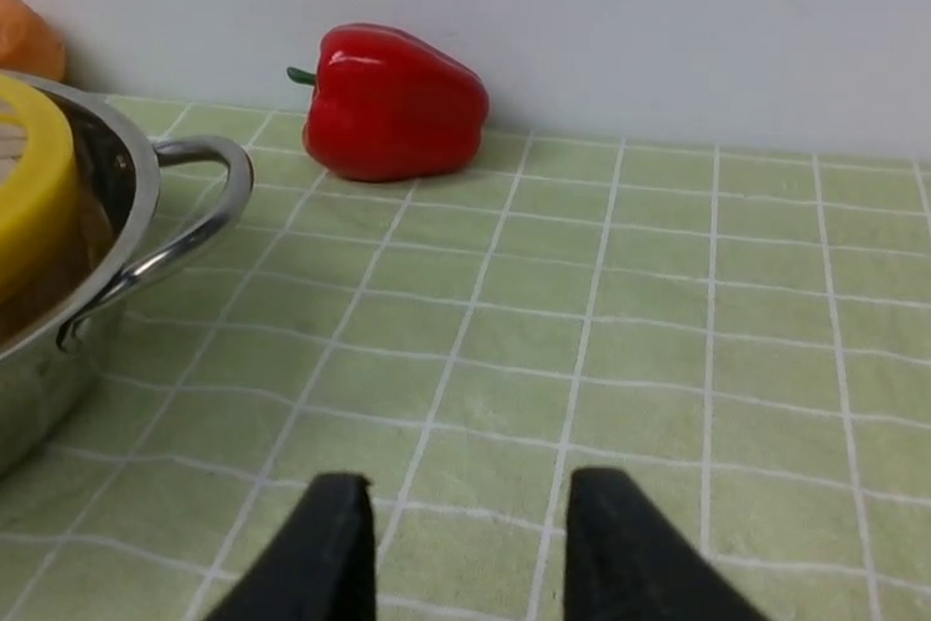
For my lab report, what is the width of the pepper?
A) 3.4 in
B) 6.9 in

A

How far does the pepper lie from the point of view of this shot?
A) 21.0 in
B) 36.3 in
C) 12.1 in

A

